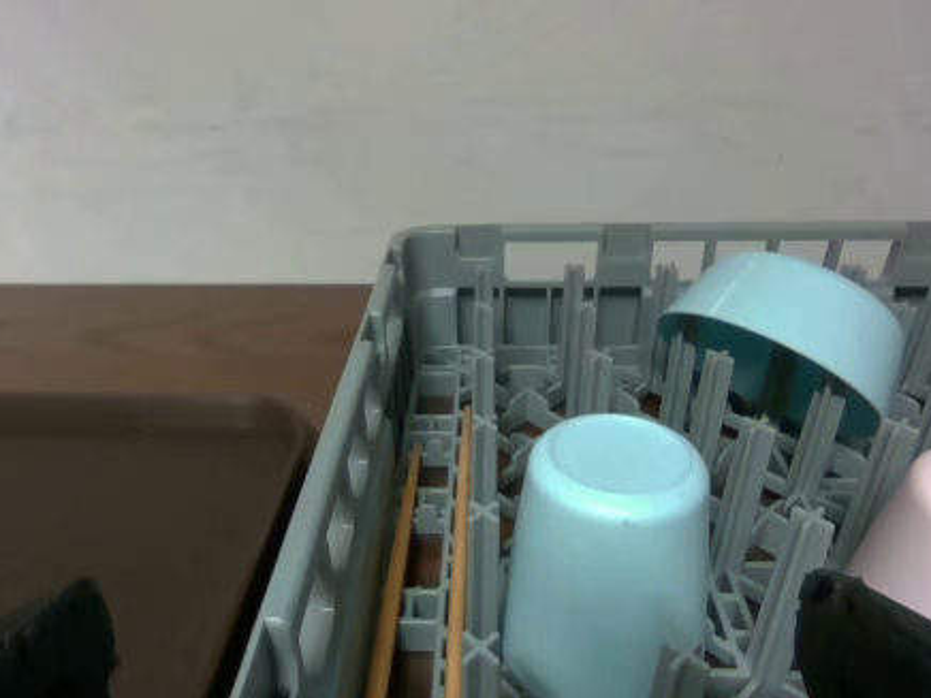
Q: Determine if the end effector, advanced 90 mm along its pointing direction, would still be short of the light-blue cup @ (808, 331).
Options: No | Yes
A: Yes
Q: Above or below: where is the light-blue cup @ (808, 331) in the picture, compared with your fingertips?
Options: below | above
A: above
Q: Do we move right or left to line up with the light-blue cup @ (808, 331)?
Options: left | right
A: right
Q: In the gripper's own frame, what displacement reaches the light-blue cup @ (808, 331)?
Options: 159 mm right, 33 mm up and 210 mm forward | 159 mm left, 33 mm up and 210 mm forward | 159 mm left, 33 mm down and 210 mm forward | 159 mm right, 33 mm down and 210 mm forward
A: 159 mm right, 33 mm down and 210 mm forward
